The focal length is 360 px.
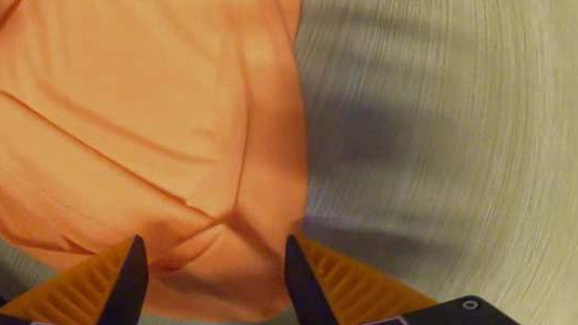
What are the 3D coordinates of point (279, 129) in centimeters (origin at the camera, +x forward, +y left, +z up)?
(16.8, 0.5, 1.8)

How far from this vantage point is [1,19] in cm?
17.9

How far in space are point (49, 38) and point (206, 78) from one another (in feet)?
0.401

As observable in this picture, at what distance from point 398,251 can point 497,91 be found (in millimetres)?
116

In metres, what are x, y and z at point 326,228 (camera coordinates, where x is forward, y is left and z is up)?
(0.161, -0.019, -0.035)

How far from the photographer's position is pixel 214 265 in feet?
0.504

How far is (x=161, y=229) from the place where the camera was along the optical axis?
15.7cm

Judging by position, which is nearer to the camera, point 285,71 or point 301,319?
point 301,319

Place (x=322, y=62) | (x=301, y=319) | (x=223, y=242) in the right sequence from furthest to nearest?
(x=322, y=62), (x=223, y=242), (x=301, y=319)

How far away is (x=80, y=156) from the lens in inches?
6.43

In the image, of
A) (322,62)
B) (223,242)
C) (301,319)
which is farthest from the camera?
(322,62)

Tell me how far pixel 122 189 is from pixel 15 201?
0.247 ft

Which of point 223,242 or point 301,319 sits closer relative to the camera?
point 301,319

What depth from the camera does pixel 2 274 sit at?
5.95 inches

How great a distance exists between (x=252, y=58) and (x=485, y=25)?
6.19 inches

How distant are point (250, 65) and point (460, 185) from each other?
5.18 inches

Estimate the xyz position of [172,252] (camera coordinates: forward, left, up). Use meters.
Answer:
(0.154, 0.052, -0.050)

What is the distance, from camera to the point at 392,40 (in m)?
0.182

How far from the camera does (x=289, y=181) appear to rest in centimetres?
16.4

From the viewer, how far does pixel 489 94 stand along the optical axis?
0.579ft

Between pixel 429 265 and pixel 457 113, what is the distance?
88 millimetres

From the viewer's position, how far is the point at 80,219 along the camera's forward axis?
158 millimetres
